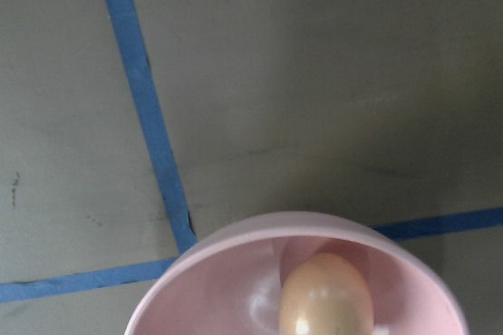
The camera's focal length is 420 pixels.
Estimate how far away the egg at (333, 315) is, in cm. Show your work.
True size ≈ 4.1 cm
Opposite edges: (279, 315), (372, 315)
Size in the image = 372 - 279 = 93 px
Distance = focal length · true size / size in the image = 420 · 4.1 / 93 = 18.5 cm
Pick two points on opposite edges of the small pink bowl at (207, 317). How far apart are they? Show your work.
True size ≈ 12.1 cm
Opposite edges: (129, 323), (465, 323)
Size in the image = 465 - 129 = 336 px
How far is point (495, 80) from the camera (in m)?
0.17
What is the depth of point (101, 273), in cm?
20.6
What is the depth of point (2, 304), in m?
0.21
